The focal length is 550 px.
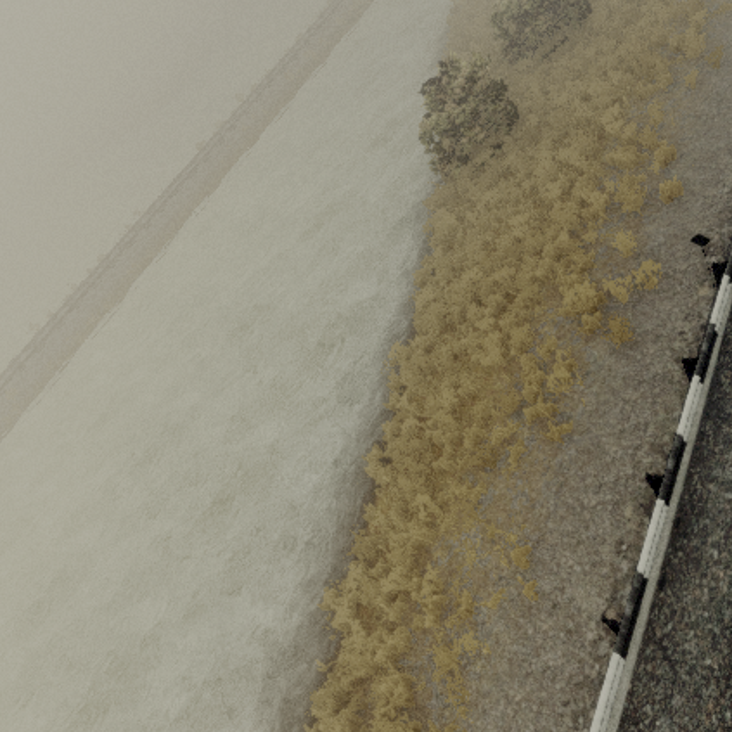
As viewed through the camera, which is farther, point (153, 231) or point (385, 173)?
point (153, 231)

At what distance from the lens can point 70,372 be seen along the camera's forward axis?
95.2ft

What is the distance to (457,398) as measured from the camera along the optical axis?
38.2ft

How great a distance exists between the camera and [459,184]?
53.4ft

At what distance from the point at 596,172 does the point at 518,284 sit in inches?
144

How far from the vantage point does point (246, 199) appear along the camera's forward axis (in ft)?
94.3

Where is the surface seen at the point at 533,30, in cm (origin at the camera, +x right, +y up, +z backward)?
(547, 1094, -1682)

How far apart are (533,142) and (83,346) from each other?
24364 millimetres

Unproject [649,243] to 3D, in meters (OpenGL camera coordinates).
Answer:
(5.96, 2.59, -10.92)

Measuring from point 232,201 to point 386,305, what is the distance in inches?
687

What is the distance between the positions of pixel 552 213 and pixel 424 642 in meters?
9.65

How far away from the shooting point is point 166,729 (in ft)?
40.7

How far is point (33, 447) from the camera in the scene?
26.4 metres

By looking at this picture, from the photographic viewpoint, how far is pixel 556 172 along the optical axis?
13990 mm

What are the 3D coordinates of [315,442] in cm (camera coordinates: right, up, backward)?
(-121, -188, -1450)

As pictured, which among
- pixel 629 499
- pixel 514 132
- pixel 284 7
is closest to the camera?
pixel 629 499

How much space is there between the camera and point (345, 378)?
15.2 m

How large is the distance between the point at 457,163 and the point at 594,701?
1431cm

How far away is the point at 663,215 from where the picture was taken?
1109 cm

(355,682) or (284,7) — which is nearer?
(355,682)

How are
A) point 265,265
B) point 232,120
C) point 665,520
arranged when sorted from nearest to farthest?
point 665,520
point 265,265
point 232,120

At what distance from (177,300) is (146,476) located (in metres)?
10.0
